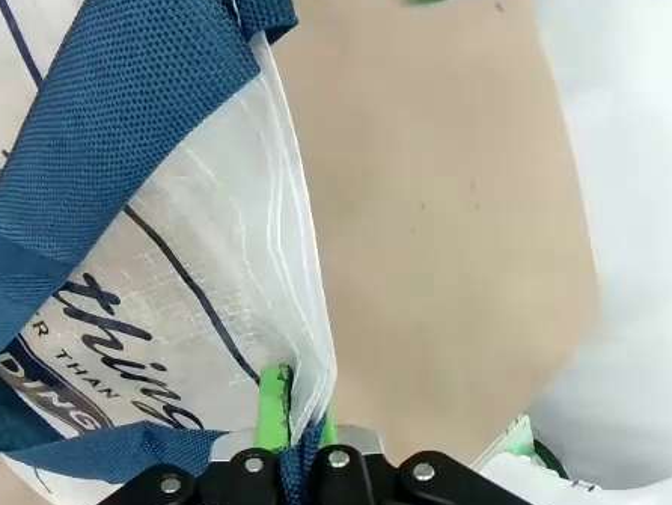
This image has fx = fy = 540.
the spot at pixel [439, 477] camera distance (mm): 103
the spot at pixel [288, 91] camera distance (mm): 428
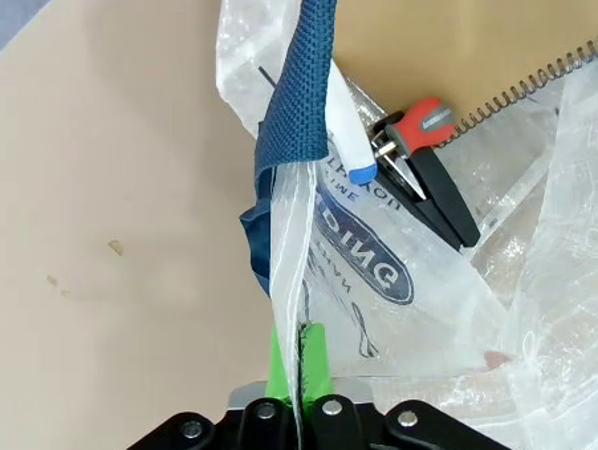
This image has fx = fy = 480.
the spot at pixel [119, 449] camera distance (mm): 342
the spot at pixel [299, 117] camera distance (mm): 111
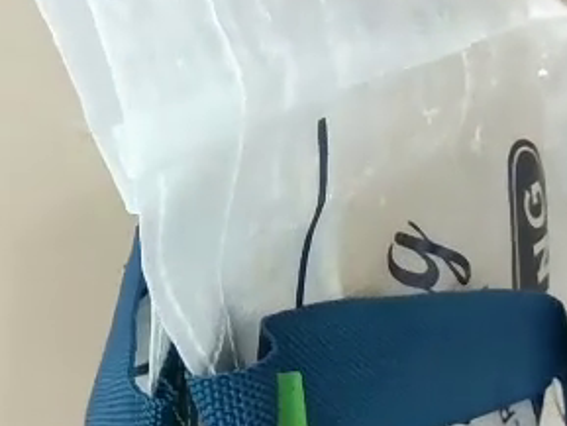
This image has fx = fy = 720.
the spot at pixel [206, 330] camera distance (mm): 126
the spot at pixel [273, 425] camera distance (mm): 113
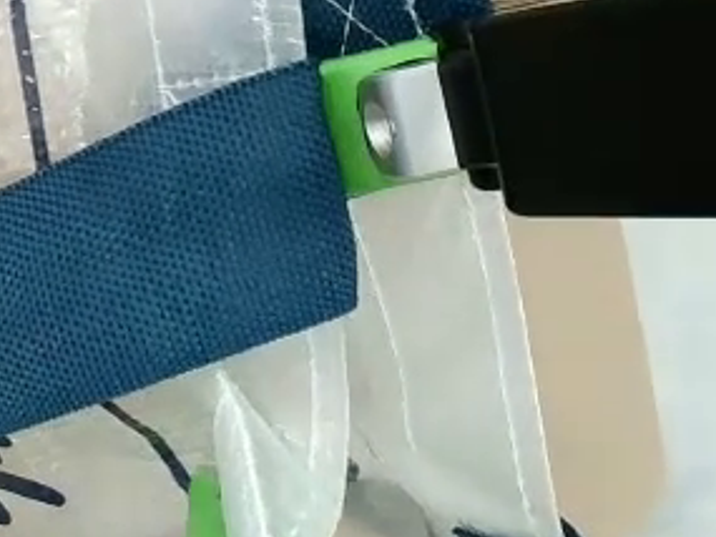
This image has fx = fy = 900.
the spot at pixel [581, 159] camera distance (mm): 109
the spot at pixel [709, 146] camera distance (mm): 97
